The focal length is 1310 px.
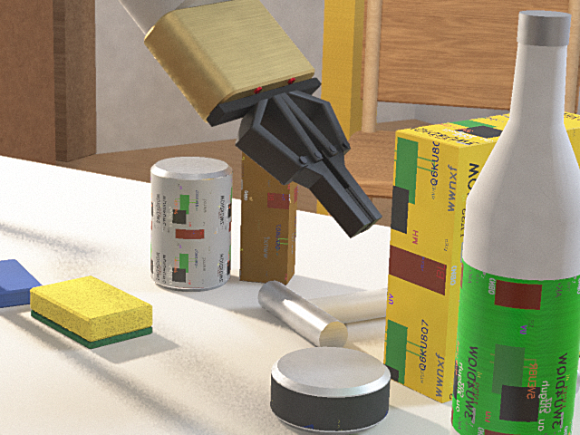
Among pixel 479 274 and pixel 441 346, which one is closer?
pixel 479 274

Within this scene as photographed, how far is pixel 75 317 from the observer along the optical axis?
1.050 metres

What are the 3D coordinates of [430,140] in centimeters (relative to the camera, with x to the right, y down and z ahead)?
(9.9, -5.5, 92.9)

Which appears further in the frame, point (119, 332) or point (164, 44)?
point (119, 332)

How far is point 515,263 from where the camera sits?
2.514ft

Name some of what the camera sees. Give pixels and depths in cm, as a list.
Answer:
- bottle (523, 257): 76.4 cm

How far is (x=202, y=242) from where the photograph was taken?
1168mm

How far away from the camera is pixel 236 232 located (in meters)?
1.369

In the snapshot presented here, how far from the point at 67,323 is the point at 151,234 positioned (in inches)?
6.15

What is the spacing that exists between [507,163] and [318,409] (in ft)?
0.763

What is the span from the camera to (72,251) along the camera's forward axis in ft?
4.228

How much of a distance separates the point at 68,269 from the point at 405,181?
41.2 centimetres

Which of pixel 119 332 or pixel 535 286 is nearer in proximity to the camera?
pixel 535 286

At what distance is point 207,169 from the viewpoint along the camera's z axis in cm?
117.2

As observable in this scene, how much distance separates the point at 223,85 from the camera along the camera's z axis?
2.262 ft

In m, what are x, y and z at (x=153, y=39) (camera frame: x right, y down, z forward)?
(-0.073, -0.096, 0.703)

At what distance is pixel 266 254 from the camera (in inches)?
47.38

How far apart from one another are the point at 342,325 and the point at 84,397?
0.219 m
